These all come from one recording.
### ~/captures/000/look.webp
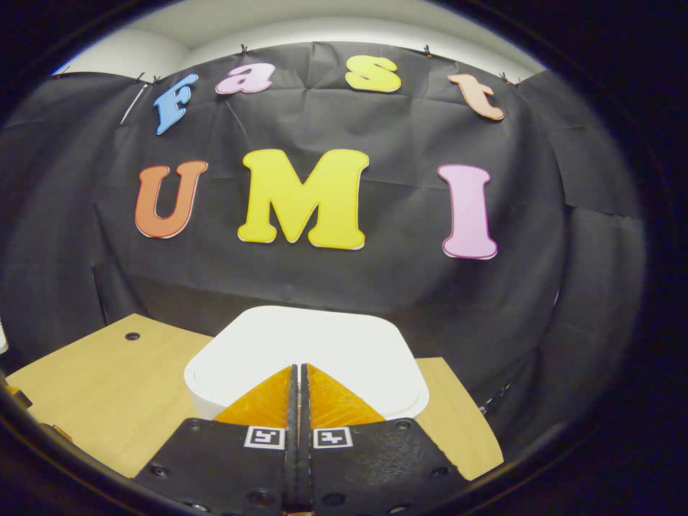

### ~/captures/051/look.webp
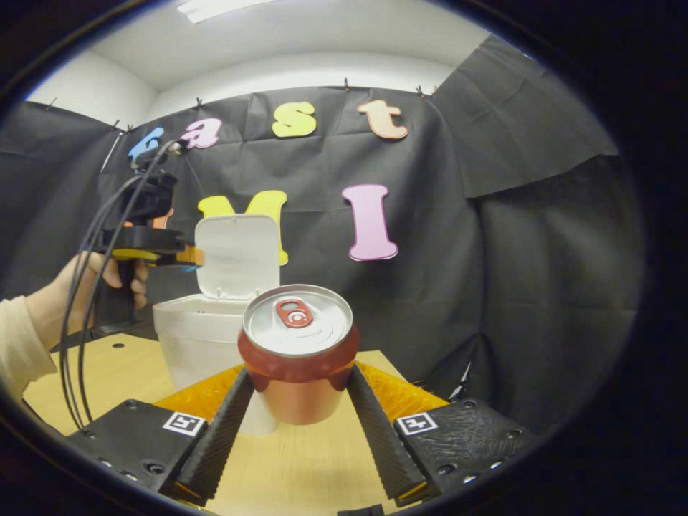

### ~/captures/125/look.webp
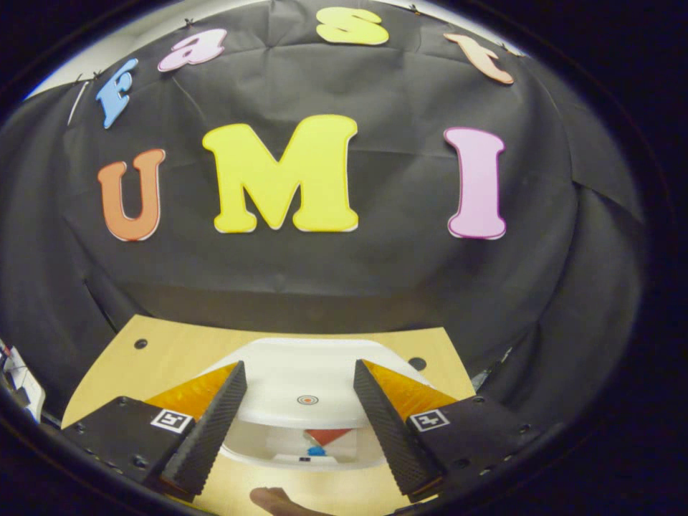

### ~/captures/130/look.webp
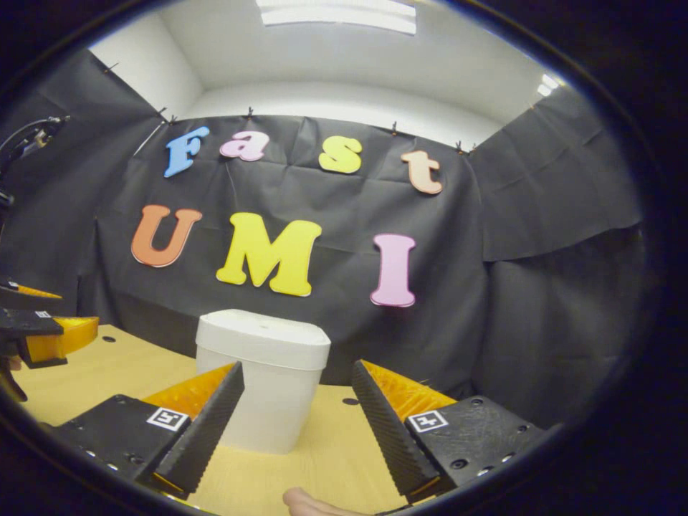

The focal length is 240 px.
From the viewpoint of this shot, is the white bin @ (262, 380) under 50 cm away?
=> Yes.
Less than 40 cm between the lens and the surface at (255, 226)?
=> No.
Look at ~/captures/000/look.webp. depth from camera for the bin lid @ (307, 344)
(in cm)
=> I'd estimate 25.5 cm.
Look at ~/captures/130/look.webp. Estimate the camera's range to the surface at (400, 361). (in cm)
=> Its depth is about 75.7 cm.
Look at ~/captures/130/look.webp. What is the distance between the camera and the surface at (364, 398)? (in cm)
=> It's about 11.6 cm away.
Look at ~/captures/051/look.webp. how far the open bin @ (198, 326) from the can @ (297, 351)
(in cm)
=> I get 25.2 cm.
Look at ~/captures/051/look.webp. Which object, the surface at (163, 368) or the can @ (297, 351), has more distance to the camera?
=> The surface at (163, 368) lies farther out.
